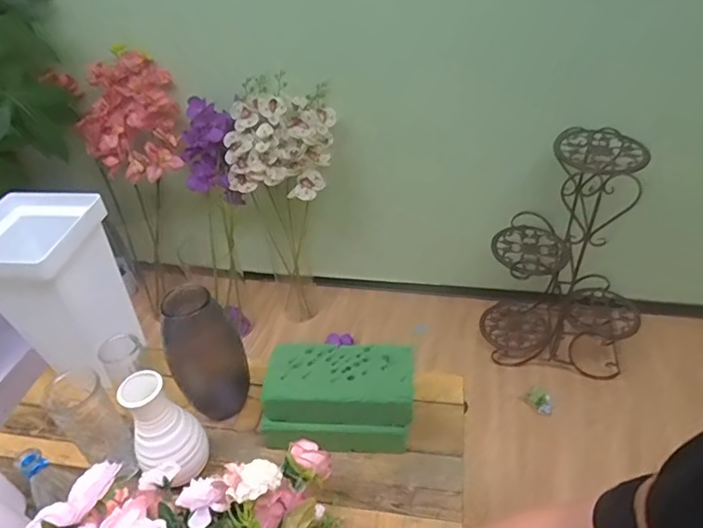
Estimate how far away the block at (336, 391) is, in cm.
81.8
